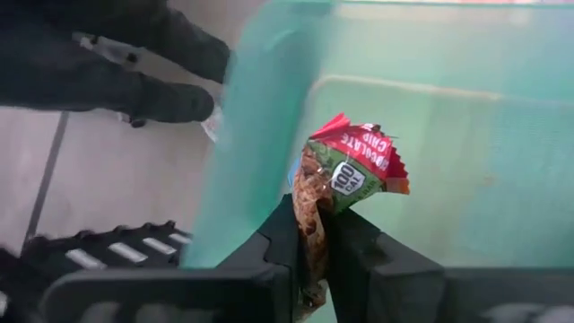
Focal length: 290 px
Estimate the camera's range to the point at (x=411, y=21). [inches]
6.0 in

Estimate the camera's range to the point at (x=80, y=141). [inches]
54.1 in

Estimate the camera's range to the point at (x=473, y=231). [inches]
5.5 in

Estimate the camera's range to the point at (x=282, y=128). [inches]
6.8 in

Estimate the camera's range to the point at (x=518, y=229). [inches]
5.2 in

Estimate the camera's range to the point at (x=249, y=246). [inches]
2.6 in

